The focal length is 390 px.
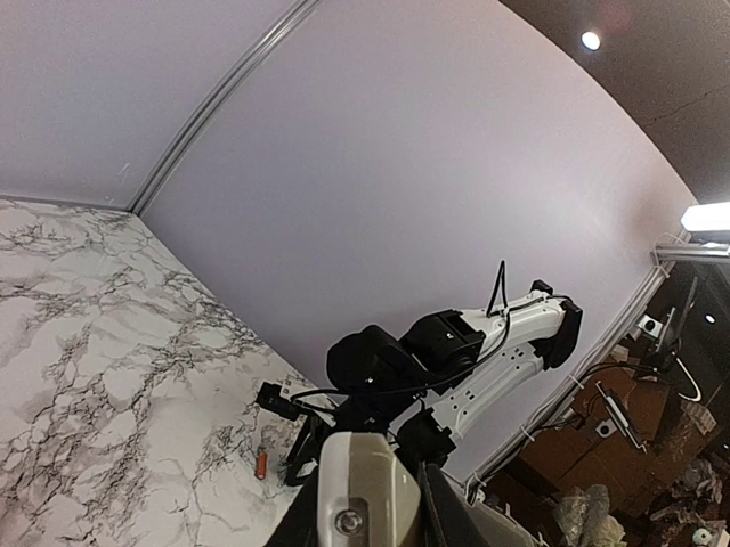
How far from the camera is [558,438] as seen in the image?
6.517 ft

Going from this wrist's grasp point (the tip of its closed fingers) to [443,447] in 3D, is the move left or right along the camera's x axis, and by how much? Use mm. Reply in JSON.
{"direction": "right", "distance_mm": 106}

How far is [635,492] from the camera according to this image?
2.003m

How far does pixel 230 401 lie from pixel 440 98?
0.696 meters

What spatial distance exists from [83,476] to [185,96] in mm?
730

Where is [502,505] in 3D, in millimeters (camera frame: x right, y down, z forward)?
(335, 576, 839)

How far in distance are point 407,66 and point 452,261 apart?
43.2cm

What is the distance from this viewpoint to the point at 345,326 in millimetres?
784

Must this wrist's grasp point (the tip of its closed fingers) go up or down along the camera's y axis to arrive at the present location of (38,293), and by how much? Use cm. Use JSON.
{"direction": "up", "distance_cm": 3.9}

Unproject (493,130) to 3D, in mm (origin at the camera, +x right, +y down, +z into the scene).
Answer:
(254, -317, 739)

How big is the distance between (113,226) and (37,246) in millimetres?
244

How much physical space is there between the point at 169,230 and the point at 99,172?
0.222m

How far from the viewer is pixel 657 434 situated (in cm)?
202.6

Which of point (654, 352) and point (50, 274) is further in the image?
point (654, 352)

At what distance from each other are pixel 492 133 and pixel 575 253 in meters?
0.310

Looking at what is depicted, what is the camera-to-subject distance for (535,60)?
720mm

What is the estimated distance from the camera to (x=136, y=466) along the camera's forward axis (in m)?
0.291

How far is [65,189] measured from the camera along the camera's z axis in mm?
548

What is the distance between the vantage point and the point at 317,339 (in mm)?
788

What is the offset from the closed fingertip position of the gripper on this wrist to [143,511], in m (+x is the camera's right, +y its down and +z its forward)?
(-0.202, 0.149, 0.163)

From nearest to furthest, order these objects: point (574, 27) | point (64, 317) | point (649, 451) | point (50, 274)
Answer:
1. point (64, 317)
2. point (50, 274)
3. point (574, 27)
4. point (649, 451)

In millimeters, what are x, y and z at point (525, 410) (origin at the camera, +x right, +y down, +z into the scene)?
(340, 287, 779)

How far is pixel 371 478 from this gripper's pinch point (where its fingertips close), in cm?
3.2

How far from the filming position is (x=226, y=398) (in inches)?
19.72

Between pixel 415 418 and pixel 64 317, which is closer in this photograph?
pixel 64 317

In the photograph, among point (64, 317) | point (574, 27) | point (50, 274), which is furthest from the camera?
point (574, 27)
